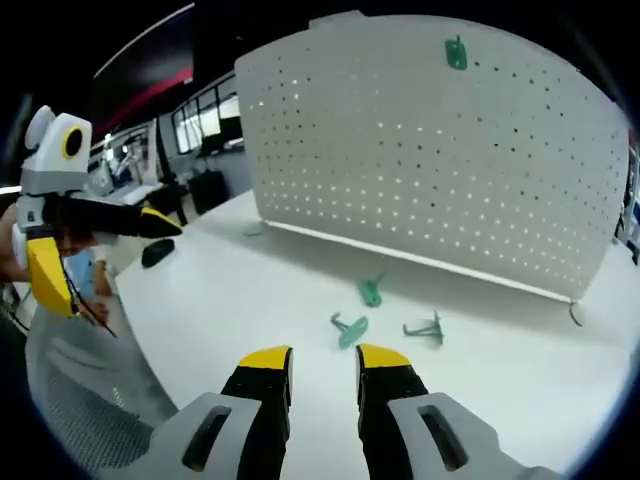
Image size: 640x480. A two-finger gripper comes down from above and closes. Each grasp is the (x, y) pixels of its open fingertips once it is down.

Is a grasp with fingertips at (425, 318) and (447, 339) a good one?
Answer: No

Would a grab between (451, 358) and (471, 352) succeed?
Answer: No

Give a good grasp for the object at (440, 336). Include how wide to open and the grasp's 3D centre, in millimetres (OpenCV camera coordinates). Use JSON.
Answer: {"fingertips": [[425, 330], [445, 326]], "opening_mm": 28, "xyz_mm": [130, 94, 209]}

